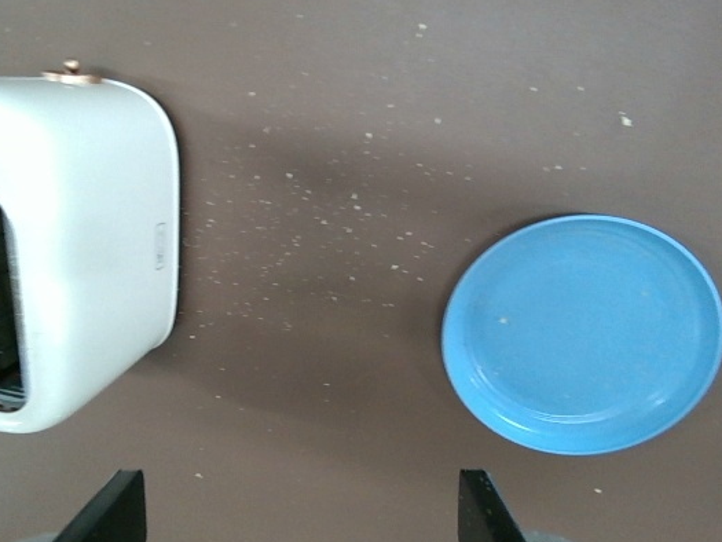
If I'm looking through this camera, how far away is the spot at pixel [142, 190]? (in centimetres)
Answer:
It's 36.9 centimetres away.
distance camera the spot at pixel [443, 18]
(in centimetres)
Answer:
36.9 centimetres.
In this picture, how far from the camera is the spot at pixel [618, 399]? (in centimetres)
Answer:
Its depth is about 43.1 centimetres.
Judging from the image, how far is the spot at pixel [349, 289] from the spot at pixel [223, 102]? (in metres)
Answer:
It's about 0.179 metres.
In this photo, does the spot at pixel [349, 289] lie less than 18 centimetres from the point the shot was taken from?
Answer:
No.
